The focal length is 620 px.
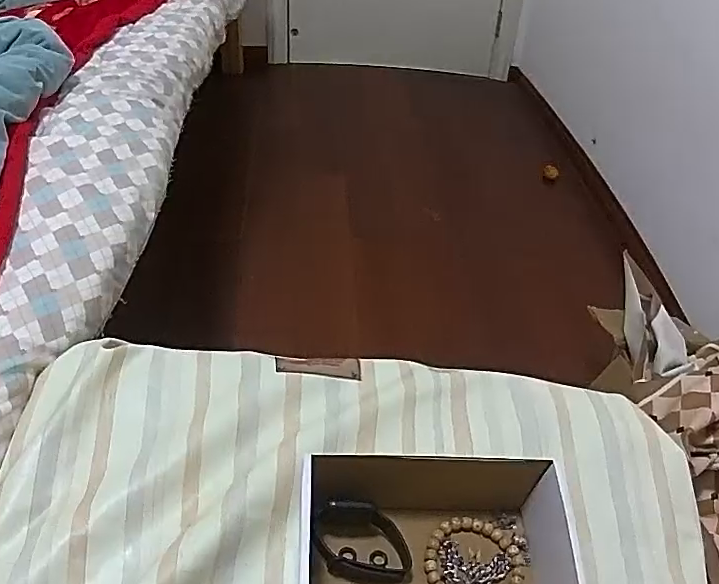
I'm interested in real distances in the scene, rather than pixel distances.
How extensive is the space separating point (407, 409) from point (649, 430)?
9.00 inches

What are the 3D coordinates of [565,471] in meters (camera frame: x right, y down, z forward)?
(0.177, 0.141, 0.482)

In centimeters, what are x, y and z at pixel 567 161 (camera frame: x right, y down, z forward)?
(67.9, -45.5, 191.6)

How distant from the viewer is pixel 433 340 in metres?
1.227

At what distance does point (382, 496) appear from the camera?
423mm

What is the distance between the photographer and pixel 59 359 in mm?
517

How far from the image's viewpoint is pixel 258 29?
7.235ft

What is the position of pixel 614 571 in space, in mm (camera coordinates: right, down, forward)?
(209, 204, 417)

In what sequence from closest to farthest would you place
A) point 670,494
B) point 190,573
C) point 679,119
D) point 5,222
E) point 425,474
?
point 190,573
point 425,474
point 670,494
point 5,222
point 679,119

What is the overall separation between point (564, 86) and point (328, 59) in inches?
35.43

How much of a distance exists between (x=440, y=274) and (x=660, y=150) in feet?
2.180

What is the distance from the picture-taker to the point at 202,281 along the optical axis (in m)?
1.286

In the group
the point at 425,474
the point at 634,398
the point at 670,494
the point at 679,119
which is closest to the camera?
the point at 425,474

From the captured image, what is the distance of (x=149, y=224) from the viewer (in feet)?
2.455

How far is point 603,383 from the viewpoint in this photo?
0.974 metres

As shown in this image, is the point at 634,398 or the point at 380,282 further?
the point at 380,282

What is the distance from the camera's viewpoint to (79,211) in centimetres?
66.7

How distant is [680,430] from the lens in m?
0.744

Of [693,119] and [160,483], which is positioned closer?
[160,483]

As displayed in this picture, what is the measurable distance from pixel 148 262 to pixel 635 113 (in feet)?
4.234

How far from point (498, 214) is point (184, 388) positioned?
1255mm

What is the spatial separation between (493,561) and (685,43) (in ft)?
4.374

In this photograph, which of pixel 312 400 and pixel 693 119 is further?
pixel 693 119
